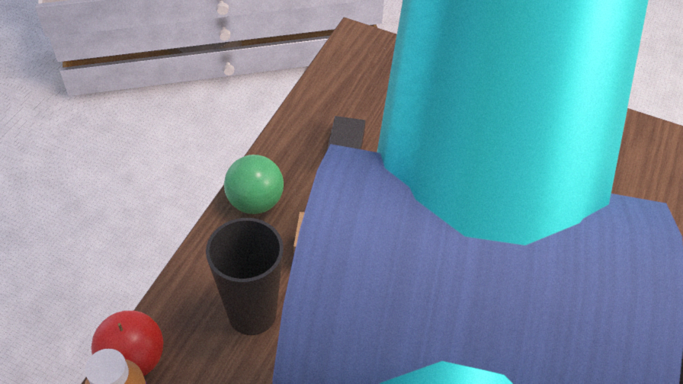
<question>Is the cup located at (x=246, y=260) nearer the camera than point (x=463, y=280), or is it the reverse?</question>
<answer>point (x=463, y=280)</answer>
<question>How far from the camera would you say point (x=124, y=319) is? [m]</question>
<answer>about 0.676 metres</answer>
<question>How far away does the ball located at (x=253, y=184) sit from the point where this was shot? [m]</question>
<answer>about 0.774 metres</answer>
